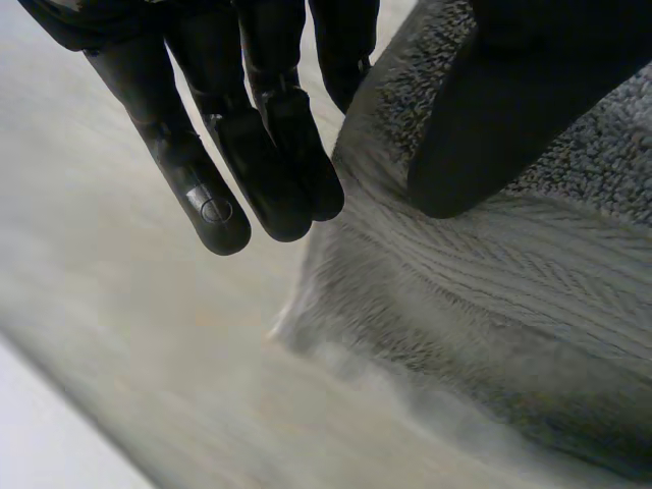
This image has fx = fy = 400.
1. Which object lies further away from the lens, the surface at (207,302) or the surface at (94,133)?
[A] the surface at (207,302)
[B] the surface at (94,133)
[B]
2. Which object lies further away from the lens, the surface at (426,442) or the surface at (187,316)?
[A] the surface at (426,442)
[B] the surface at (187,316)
[B]
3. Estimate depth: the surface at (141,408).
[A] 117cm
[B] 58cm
[B]
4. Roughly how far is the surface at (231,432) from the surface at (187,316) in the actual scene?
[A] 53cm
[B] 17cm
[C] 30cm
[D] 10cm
[B]
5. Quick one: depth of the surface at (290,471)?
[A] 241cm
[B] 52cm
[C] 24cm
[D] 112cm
[B]
